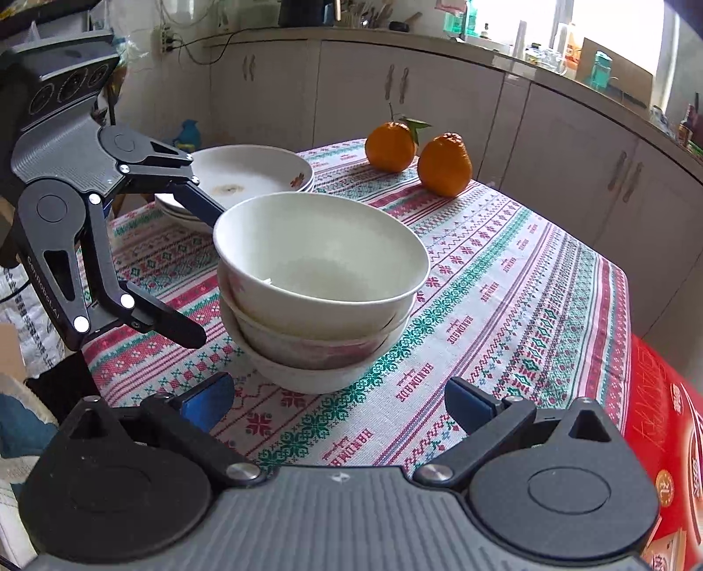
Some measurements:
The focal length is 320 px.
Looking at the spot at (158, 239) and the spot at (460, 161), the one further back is the spot at (460, 161).
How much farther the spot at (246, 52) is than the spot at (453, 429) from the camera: 1064 millimeters.
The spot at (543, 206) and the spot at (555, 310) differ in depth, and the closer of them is the spot at (555, 310).
